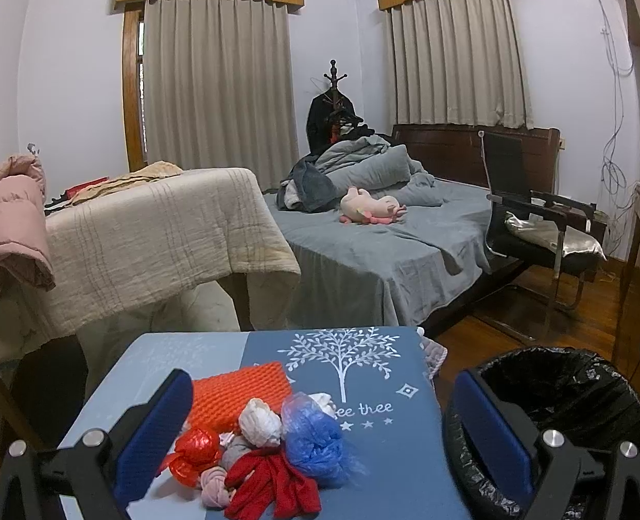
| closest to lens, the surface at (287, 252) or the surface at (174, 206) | the surface at (174, 206) |
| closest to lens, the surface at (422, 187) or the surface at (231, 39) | the surface at (422, 187) |
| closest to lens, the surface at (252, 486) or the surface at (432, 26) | the surface at (252, 486) |
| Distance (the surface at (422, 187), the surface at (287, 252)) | 132 centimetres |
